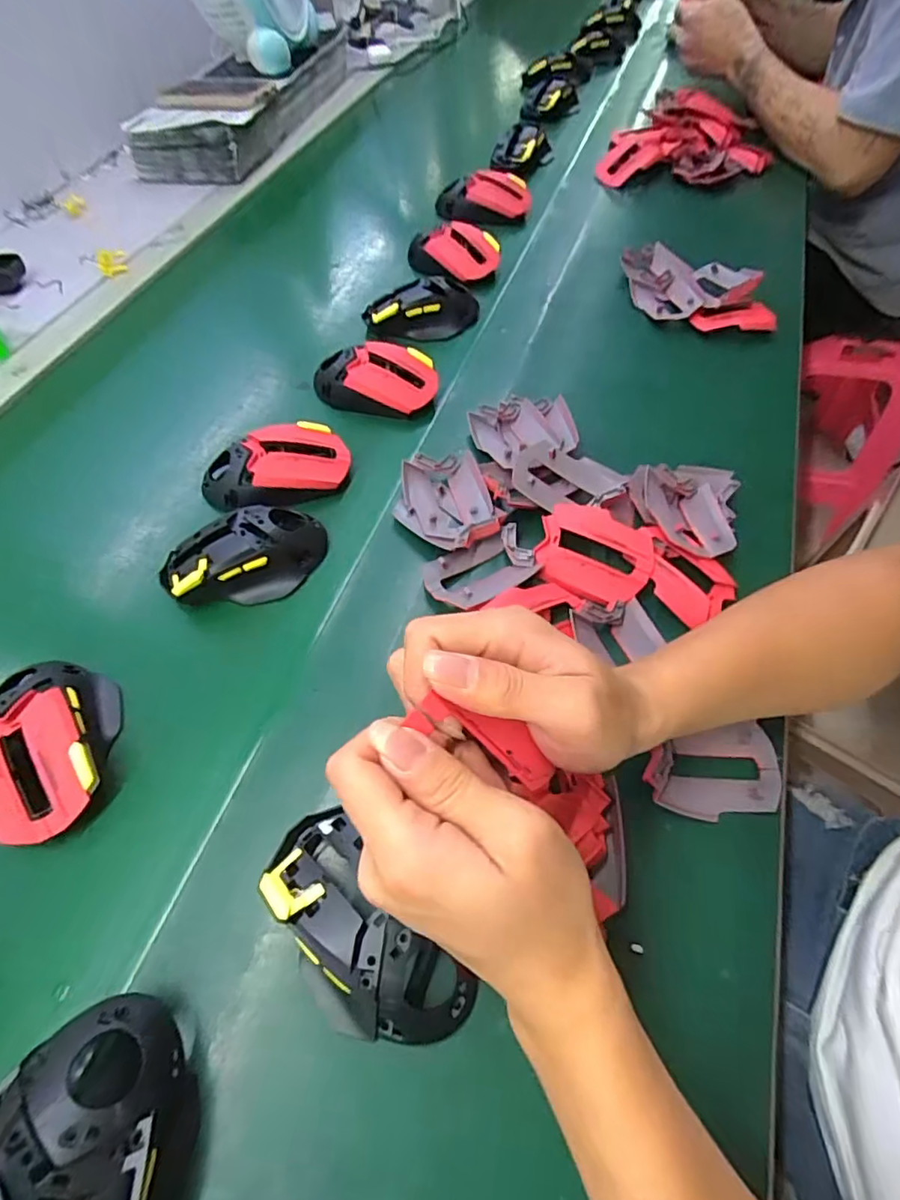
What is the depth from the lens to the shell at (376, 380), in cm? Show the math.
Edges: (315, 372), (439, 388)
Real size across the view: about 11.4 cm
Size in pixels = sqrt((439 - 315)^2 + (388 - 372)^2) = 125 px
Focal length: about 570 px
Depth = focal length * real size / size in pixels = 570 * 11.4 / 125 = 52.0 cm
